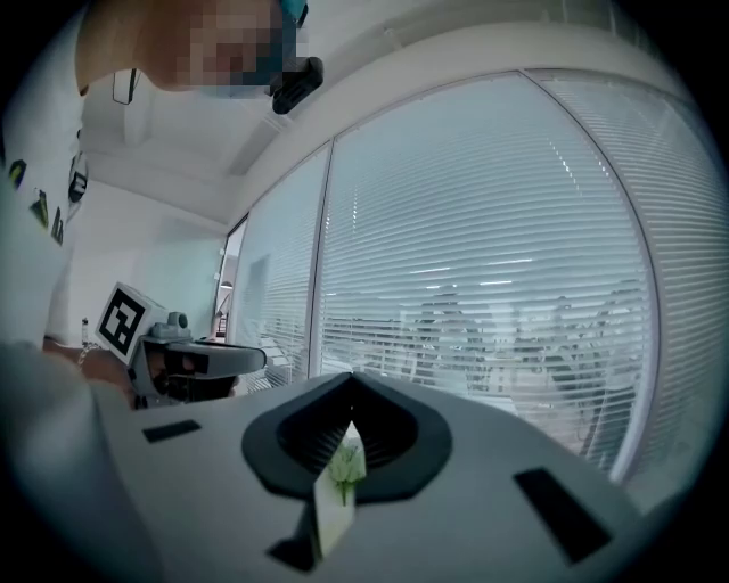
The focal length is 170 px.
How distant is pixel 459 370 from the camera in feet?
1.214

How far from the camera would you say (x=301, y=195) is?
0.894 meters

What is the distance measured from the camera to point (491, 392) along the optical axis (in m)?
0.317

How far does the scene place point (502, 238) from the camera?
0.351 meters

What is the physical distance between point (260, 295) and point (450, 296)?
1.018 metres

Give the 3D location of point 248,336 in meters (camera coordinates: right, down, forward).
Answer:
(-0.755, 0.315, 1.002)

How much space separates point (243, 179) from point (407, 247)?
2.887m

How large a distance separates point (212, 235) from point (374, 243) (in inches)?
91.70

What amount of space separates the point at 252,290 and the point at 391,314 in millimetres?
999

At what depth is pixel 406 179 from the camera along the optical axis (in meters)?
0.536

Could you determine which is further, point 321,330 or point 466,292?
point 321,330

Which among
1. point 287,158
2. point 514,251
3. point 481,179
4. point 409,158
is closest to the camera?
point 514,251

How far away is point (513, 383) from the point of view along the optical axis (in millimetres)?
293

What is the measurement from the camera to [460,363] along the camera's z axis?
0.372 meters

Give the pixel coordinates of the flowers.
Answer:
(345, 459)

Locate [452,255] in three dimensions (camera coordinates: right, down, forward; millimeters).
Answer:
(238, -89, 421)

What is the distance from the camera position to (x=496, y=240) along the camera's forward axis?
1.186ft

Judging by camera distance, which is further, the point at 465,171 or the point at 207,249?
the point at 207,249
